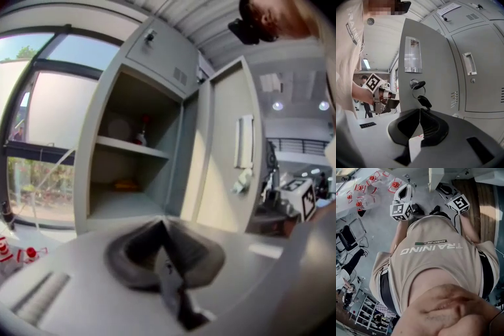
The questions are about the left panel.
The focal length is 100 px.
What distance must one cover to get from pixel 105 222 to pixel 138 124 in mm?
541

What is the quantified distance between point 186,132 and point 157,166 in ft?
0.633

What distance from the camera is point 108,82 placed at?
6.64 inches

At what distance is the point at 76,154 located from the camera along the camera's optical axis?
0.514 ft

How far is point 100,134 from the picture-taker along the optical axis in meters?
0.457

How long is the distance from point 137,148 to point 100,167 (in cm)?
35.3

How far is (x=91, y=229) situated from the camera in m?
0.178

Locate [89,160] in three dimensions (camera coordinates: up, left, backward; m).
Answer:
(0.015, 0.167, -0.173)

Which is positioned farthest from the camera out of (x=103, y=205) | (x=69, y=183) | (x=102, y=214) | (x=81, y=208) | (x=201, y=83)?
(x=69, y=183)

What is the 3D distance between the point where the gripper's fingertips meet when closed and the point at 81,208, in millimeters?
204

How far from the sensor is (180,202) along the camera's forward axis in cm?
31.3

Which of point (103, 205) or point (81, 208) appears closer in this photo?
point (81, 208)

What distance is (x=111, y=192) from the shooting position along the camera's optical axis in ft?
1.354

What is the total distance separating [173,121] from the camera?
388mm

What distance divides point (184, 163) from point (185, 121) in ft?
0.512

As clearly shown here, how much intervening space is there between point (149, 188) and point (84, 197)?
30.6cm

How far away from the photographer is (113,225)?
0.213m

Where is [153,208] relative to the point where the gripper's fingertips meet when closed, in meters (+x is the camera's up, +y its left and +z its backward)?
(-0.096, 0.054, -0.238)

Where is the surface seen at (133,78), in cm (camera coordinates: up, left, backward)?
(27.6, 10.1, -23.1)

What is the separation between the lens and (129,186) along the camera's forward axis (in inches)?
20.64

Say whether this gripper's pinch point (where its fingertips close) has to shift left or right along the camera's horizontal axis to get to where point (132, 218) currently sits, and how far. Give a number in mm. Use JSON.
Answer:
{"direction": "left", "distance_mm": 100}

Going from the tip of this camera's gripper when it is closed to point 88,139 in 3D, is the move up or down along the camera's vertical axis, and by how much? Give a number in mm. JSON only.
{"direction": "up", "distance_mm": 114}

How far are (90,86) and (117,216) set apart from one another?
3.422ft

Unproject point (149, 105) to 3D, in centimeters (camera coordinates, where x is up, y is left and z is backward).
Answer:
(28.4, 7.8, -39.8)

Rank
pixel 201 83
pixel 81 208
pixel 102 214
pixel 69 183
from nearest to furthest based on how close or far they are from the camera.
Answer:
pixel 81 208, pixel 102 214, pixel 201 83, pixel 69 183

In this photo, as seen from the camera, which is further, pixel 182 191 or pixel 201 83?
pixel 201 83

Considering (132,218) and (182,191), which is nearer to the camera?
(132,218)
